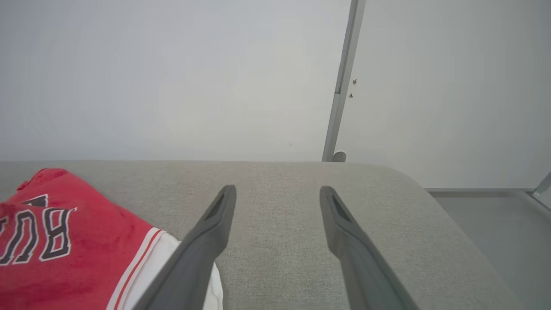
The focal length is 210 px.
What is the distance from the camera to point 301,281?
0.232 m

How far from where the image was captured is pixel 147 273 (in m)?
0.227

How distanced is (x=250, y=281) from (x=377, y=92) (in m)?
0.592

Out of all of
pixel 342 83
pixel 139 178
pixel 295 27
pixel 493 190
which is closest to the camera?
pixel 139 178

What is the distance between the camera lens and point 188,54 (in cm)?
45.6

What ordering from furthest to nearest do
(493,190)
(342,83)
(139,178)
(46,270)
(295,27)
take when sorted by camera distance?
1. (493,190)
2. (342,83)
3. (295,27)
4. (139,178)
5. (46,270)

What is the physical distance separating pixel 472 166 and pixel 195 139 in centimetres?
100.3

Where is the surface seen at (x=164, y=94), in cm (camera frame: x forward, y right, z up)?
(50.2, -26.1, 14.2)

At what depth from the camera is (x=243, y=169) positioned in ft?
1.332

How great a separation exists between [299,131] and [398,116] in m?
0.331

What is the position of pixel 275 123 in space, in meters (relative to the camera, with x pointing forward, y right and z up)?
(0.567, 0.002, 0.082)

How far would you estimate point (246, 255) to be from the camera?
0.828ft

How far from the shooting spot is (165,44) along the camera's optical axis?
441 millimetres

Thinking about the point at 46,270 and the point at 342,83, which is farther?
the point at 342,83

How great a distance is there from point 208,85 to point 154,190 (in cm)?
27.5

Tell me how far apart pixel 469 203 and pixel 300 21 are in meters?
1.103

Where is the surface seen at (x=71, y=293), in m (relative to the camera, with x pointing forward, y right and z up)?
(0.196, -0.198, -0.135)

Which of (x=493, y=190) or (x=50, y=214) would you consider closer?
(x=50, y=214)

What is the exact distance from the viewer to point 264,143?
598mm

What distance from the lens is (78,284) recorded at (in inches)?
7.98

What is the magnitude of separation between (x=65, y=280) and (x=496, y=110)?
1.078 m

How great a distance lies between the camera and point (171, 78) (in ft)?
1.580

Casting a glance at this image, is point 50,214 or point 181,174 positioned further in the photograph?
point 181,174
